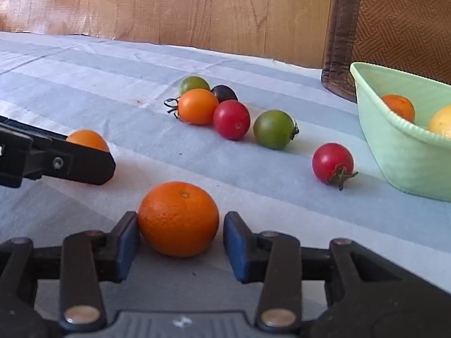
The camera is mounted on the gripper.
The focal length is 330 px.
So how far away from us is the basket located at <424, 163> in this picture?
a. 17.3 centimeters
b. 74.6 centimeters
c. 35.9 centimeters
a
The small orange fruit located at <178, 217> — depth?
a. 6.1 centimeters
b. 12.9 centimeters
b
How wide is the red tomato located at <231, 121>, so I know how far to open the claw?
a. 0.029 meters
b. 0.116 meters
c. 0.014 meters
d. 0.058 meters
a
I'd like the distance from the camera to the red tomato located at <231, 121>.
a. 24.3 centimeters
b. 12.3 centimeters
a
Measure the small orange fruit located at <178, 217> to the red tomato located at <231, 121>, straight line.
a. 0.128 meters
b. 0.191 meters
a
